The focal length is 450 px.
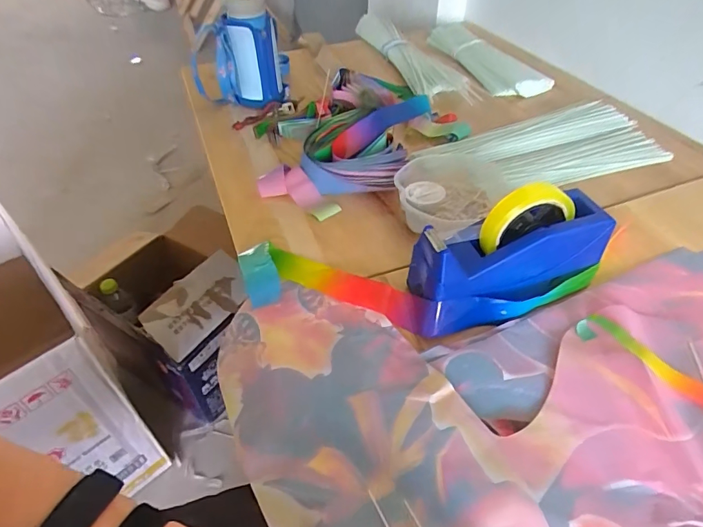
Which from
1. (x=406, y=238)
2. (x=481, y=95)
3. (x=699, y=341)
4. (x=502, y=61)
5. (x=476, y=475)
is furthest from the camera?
(x=502, y=61)

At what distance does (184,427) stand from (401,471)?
0.734m

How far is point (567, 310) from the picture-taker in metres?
0.477

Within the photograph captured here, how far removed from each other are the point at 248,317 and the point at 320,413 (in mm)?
152

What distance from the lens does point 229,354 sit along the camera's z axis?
48.8 cm

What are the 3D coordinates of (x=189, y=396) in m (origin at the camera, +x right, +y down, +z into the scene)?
(-0.330, 0.271, 0.908)

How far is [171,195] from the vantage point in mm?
1555

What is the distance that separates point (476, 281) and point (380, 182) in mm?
251

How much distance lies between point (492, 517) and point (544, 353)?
0.168m

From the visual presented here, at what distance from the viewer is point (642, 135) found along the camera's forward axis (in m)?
0.742

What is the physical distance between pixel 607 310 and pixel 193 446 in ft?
2.647

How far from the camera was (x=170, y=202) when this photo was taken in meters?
1.514

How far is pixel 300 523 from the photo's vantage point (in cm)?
35.1

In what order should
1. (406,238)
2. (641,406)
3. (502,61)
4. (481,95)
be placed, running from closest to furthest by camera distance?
(641,406) → (406,238) → (481,95) → (502,61)

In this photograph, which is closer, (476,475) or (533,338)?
(476,475)

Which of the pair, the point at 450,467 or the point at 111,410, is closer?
the point at 450,467

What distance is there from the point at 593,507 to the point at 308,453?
22.7 cm

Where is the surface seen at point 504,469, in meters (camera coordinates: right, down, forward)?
(0.122, 0.166, 0.358)

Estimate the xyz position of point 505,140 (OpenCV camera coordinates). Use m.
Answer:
(0.256, -0.203, 0.739)

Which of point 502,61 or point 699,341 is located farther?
point 502,61

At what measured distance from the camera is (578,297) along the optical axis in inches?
19.61

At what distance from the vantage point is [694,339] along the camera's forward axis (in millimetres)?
456

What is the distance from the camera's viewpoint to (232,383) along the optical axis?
0.462 m
